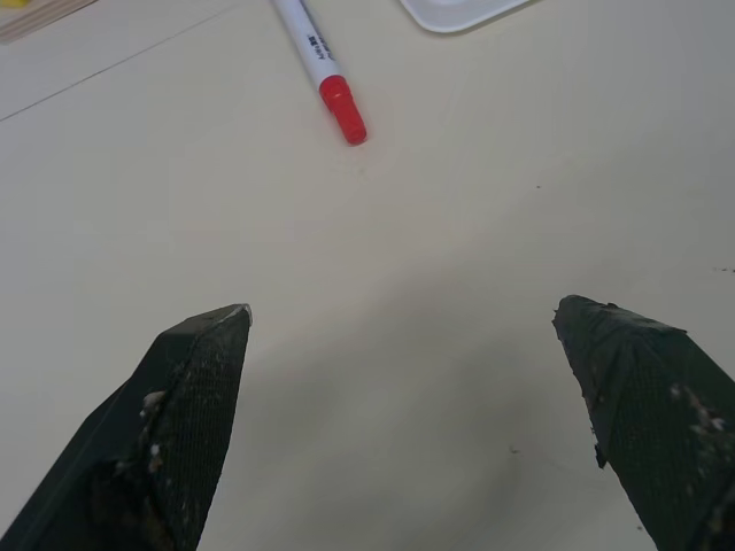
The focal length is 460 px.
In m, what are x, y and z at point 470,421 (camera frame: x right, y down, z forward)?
(0.029, 0.040, 0.129)

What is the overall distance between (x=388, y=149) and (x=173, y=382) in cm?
16.6

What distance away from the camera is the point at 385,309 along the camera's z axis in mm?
163

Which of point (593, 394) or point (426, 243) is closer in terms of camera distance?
point (593, 394)

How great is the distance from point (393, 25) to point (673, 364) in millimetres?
232

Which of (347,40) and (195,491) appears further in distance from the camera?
(347,40)

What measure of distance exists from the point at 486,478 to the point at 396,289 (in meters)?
0.071

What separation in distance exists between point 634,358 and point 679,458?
16 mm

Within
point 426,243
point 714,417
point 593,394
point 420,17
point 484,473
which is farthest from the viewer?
point 420,17

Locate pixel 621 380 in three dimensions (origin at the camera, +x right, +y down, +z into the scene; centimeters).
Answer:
(4.3, 1.7, 7.7)

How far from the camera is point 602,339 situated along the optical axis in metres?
0.083

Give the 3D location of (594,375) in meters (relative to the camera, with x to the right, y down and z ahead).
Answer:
(0.043, 0.018, 0.085)

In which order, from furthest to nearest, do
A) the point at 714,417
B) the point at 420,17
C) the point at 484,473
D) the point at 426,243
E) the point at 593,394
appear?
the point at 420,17 → the point at 426,243 → the point at 484,473 → the point at 593,394 → the point at 714,417

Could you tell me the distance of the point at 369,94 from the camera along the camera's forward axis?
224 mm

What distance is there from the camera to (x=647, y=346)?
72 mm

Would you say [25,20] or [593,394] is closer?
[593,394]

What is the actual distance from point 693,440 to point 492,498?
0.069 m

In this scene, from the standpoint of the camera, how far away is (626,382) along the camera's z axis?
0.076 metres

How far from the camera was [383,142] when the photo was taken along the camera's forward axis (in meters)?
0.211

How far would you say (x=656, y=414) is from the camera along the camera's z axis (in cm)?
6.9

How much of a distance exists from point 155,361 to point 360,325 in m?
0.094

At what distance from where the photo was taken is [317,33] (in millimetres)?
240

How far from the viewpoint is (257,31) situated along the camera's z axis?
10.24 inches
